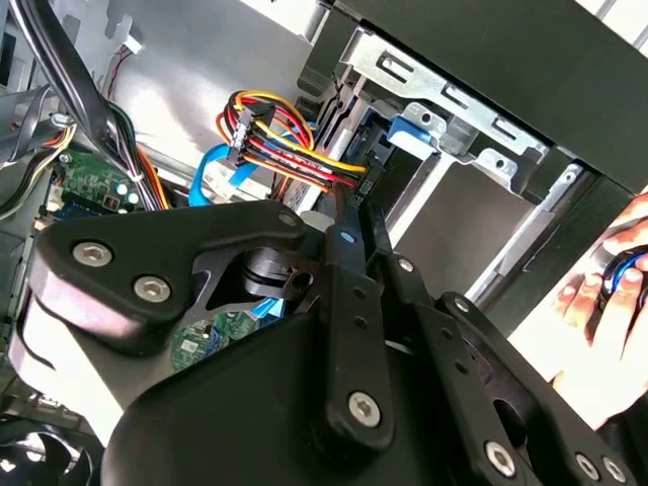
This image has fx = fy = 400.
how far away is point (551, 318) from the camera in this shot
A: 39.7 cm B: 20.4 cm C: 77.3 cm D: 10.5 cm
A

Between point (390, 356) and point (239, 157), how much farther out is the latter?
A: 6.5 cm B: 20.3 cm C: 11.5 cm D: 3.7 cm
A

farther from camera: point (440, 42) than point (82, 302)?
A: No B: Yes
B

